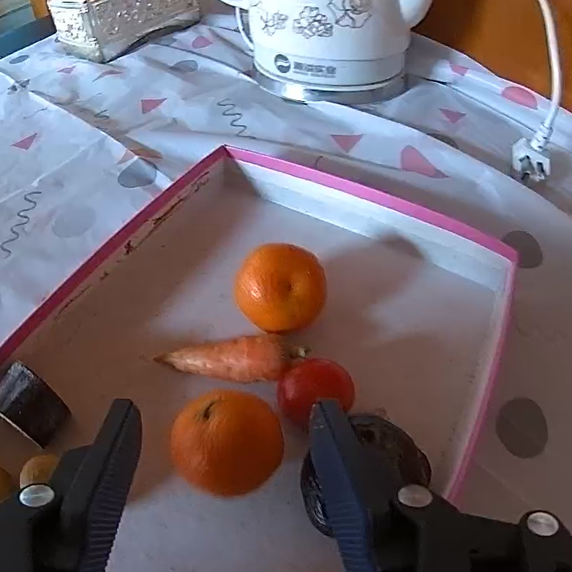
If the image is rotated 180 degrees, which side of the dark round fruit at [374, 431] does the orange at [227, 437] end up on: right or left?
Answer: Right
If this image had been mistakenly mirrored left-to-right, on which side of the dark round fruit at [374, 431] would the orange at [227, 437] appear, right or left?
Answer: Right
